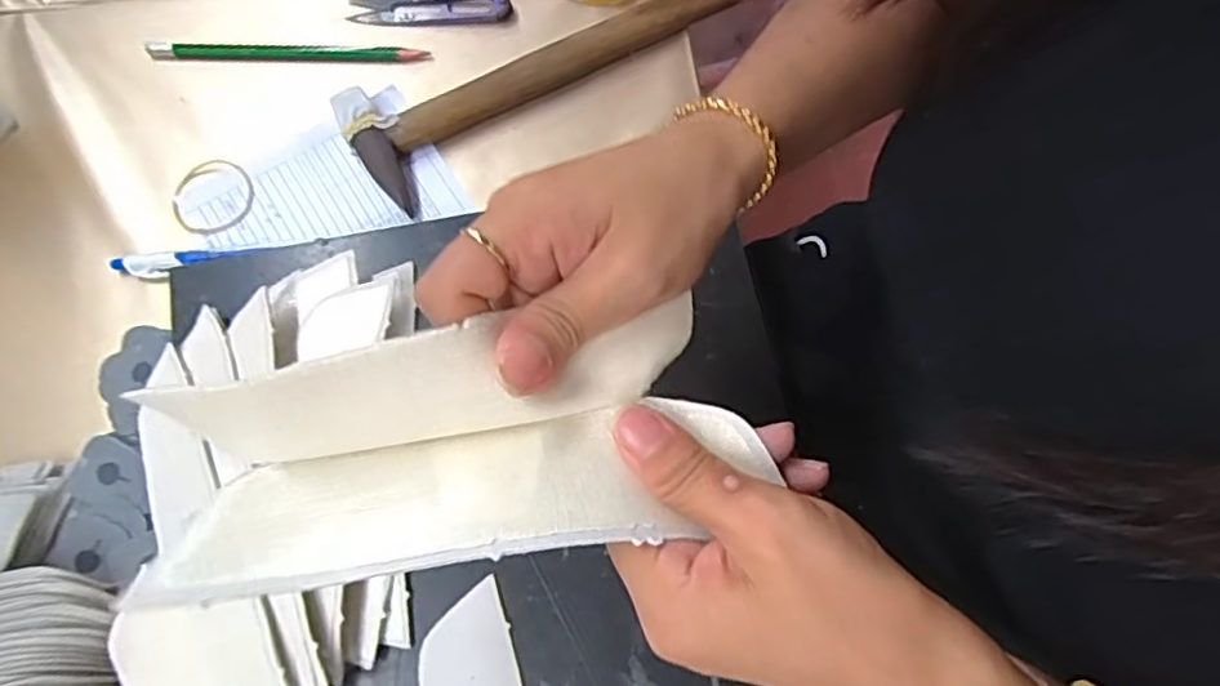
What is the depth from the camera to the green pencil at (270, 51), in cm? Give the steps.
Edge pixels: (146, 51), (430, 55)
Actual size parallel to the image plane ≈ 17.5 cm
Size in the image = √((430 − 146)² + (55 − 51)²) = 284 px
Focal length ≈ 740 px
Distance from the camera = focal length × actual size / size in the image = 740 × 17.5 / 284 = 45.6 cm
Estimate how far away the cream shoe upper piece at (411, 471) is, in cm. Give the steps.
Edge pixels: (157, 559), (781, 478)
Actual size parallel to the image plane ≈ 18.4 cm
Size in the image = √((781 − 157)² + (559 − 478)²) = 629 px
Distance from the camera = focal length × actual size / size in the image = 740 × 18.4 / 629 = 21.6 cm
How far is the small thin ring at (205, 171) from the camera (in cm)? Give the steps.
Edge pixels: (172, 197), (255, 197)
Actual size parallel to the image plane ≈ 4.9 cm
Size in the image = 255 − 172 = 83 px
Distance from the camera = focal length × actual size / size in the image = 740 × 4.9 / 83 = 43.7 cm
